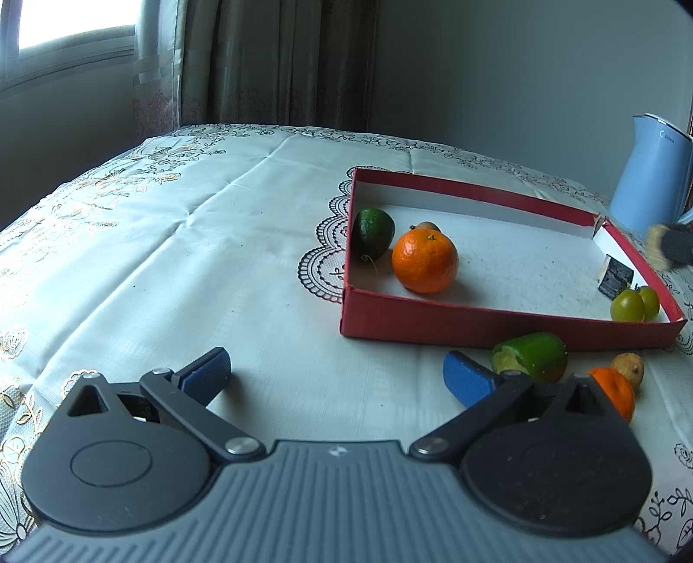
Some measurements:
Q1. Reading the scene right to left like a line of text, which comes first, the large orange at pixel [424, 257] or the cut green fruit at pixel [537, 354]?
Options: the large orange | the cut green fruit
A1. the cut green fruit

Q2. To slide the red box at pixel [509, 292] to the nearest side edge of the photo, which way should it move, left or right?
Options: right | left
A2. right

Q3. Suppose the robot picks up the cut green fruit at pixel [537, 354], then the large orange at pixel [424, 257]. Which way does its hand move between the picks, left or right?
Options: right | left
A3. left

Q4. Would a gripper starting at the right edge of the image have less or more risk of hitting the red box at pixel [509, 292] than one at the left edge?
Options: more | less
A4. more

